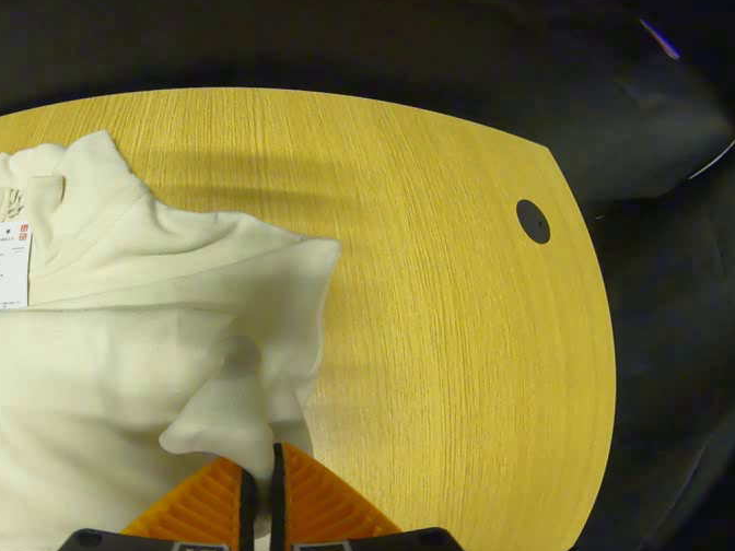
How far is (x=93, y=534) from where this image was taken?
0.043m

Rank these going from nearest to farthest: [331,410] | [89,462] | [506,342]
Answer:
[89,462] → [331,410] → [506,342]

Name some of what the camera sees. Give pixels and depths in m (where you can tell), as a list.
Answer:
- wooden table (447,344): 0.251 m
- garment (32,388): 0.121 m
- sleeve (229,421)

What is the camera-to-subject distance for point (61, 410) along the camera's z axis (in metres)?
0.125

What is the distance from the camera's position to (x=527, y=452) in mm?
260

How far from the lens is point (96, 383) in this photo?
0.140 meters

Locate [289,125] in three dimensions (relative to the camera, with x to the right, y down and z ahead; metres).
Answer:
(-0.055, -0.140, 0.257)

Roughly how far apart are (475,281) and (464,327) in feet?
0.145

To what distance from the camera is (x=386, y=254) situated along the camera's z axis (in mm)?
255

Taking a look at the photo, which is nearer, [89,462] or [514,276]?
[89,462]

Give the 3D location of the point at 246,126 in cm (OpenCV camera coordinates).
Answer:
(-8.6, -13.7, 24.2)

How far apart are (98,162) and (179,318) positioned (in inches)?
5.94

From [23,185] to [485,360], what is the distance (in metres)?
0.386

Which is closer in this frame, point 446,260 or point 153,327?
point 153,327

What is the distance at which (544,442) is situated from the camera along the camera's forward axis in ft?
0.887

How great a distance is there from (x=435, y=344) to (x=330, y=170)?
6.53 inches

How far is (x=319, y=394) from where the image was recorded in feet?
0.687

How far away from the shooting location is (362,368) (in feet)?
0.737
